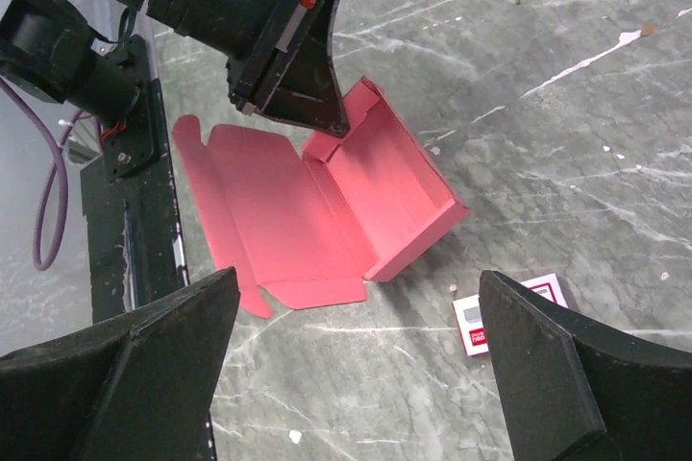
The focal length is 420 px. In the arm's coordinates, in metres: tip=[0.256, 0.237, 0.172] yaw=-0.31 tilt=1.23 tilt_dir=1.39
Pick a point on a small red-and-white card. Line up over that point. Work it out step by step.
Small red-and-white card: pixel (464, 316)
Where the gripper would land: (449, 327)
Error right in the image ≈ 0.014 m
Error up in the image ≈ 0.005 m
Image right, in the arm's axes = (cos(yaw), sin(yaw)) = (cos(-0.31), sin(-0.31)) = (0.952, -0.305)
Image up, in the arm's axes = (-sin(yaw), cos(yaw)) = (0.305, 0.952)
Move = error right · image right + error up · image up = 0.014 · (0.952, -0.305) + 0.005 · (0.305, 0.952) = (0.015, 0.000) m
New position = tip + move = (0.256, 0.237) + (0.015, 0.000) = (0.271, 0.237) m
Distance to move = √(0.015² + 0.000²) = 0.015 m
Lined up already (within 0.02 m)? 0.015 < 0.02, so yes
